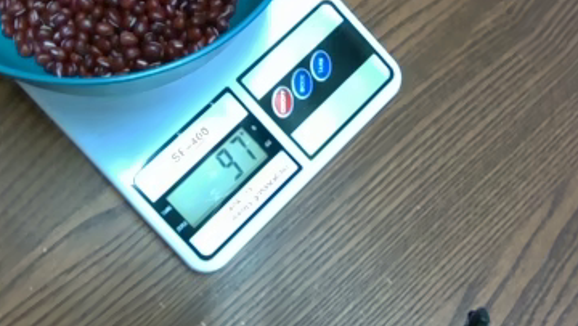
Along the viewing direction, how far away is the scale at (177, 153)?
around 24.9 centimetres
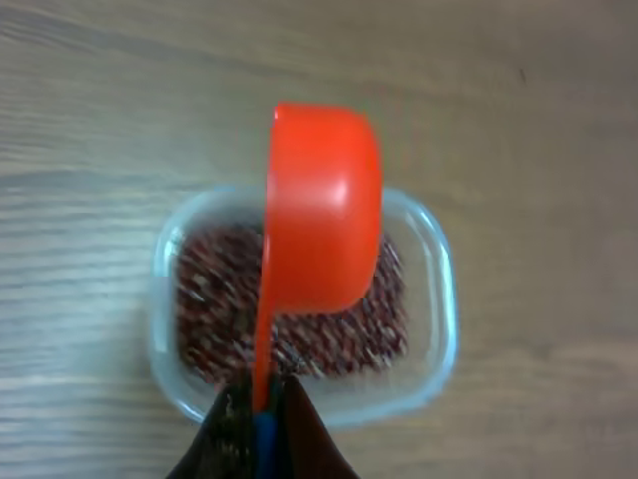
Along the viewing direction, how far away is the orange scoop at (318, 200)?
around 10.0 centimetres
